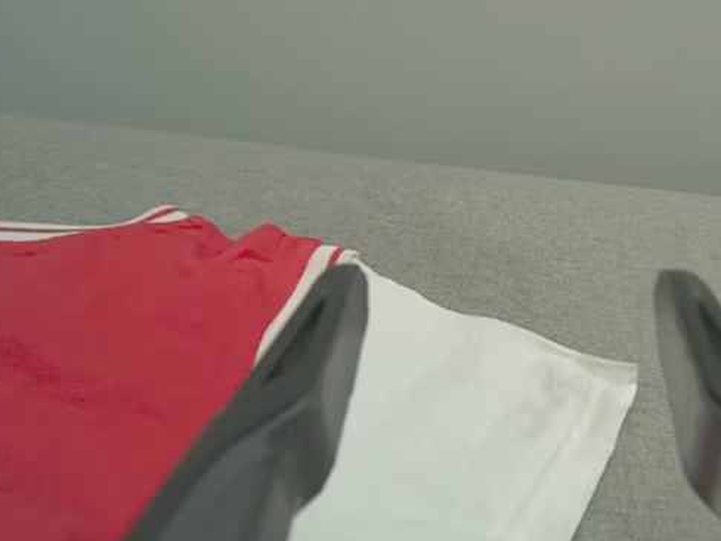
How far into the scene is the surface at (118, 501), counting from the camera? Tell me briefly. The depth is 21.6 cm.
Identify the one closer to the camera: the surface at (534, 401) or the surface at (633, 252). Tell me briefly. Should be the surface at (534, 401).
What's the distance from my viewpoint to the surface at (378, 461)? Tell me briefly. Roughly 22.5 cm.
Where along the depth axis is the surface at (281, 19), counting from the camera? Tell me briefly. Looks like 58.0 cm.
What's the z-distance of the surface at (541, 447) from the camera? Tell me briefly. About 22.7 cm.
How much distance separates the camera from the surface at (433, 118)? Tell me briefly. I'd say 59.3 cm.
